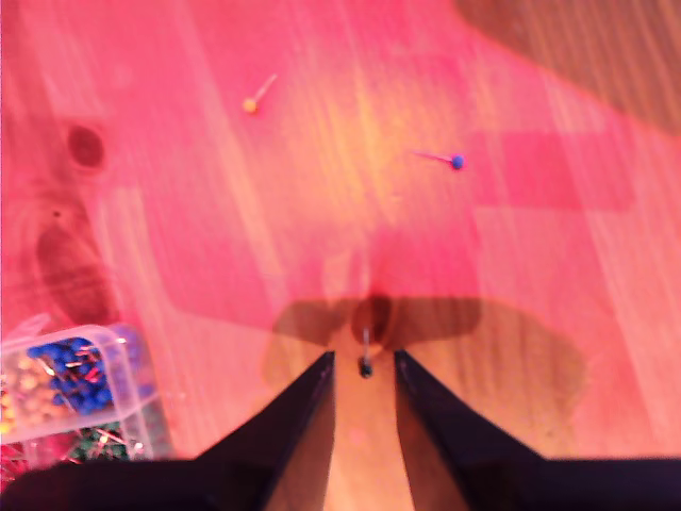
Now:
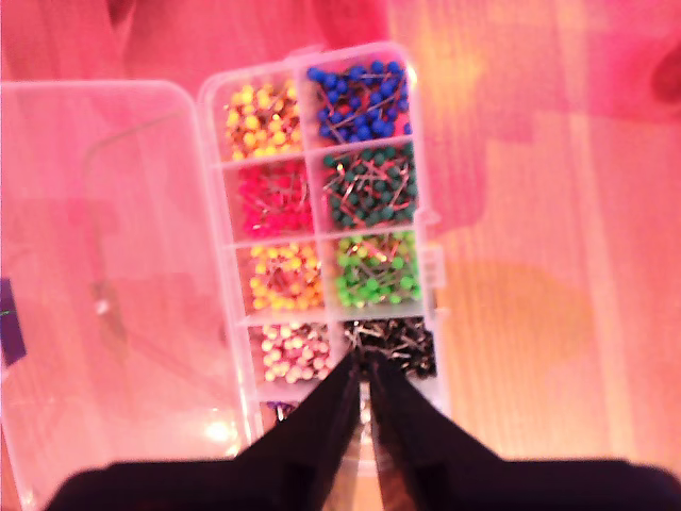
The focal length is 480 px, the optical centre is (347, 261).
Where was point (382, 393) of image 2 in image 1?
on the gripper
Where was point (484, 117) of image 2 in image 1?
[214, 367]
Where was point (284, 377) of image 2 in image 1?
out of view
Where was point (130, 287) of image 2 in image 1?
out of view
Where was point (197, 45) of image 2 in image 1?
out of view
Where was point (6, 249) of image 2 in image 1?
out of view
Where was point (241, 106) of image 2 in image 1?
out of view
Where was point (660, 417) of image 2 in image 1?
out of view
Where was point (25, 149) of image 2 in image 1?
out of view
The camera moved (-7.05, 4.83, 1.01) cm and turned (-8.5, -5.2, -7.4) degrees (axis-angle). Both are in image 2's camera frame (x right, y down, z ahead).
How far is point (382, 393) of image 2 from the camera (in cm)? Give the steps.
In image 1: it moves with the camera, so can't triangulate
Depth ≈ 10.5 cm
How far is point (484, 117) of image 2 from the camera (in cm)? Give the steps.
In image 1: (214, 367)
Lens distortion: small
With the camera's turn undone = (214, 367) rotated by (8.5, 5.2, 7.4) degrees = (254, 278)
Parallax in x = 254 − 484 = -230 px
Pixels from centre = 254 − 347 = -93 px
Depth = (focal length × move right − pixels from centre × move ahead) / parallax = (480 × (-7.05) − (-93) × 1.01) / (-230) = (-3384 − (-93.93)) / (-230) = -3290.07 / (-230) = 14.3 cm
